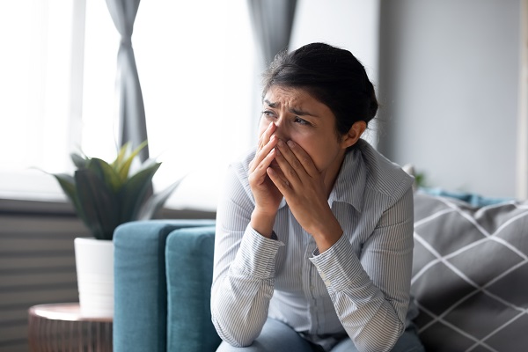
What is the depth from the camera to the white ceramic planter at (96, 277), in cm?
187.5
